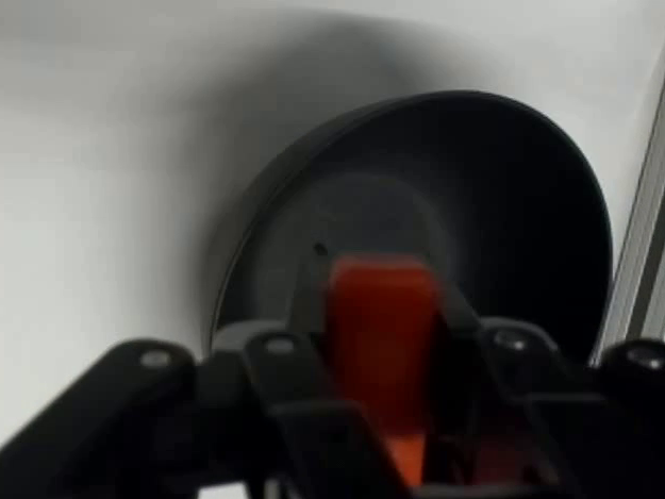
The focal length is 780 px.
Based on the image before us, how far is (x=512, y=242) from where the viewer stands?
0.371 meters

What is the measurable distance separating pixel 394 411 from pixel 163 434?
0.165 feet

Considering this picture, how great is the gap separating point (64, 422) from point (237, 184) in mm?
240

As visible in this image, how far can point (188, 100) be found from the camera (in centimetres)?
31.8

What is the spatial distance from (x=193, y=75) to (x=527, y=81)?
168 millimetres

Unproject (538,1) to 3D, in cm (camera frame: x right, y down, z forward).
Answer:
(9.5, -11.6, 38.7)

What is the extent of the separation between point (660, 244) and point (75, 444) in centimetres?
40.9

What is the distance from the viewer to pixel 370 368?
14.5 centimetres

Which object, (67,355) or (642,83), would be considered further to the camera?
(642,83)

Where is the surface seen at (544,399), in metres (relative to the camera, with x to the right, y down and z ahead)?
(0.028, 0.020, 0.107)

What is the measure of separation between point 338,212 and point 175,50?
0.333 ft

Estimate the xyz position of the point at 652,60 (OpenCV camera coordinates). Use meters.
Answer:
(0.162, -0.096, 0.427)

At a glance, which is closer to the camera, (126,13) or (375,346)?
(375,346)

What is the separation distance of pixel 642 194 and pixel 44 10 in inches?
12.51

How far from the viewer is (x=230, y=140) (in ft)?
1.081

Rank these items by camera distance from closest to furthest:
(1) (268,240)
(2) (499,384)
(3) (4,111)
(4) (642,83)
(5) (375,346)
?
(2) (499,384), (5) (375,346), (3) (4,111), (1) (268,240), (4) (642,83)

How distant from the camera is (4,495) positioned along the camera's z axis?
86 millimetres

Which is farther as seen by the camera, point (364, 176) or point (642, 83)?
point (642, 83)

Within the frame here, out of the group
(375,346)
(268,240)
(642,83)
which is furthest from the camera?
(642,83)

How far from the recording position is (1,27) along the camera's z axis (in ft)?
0.922

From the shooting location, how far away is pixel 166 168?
319mm

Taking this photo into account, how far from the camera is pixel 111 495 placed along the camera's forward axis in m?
0.101

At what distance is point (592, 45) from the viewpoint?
1.336ft
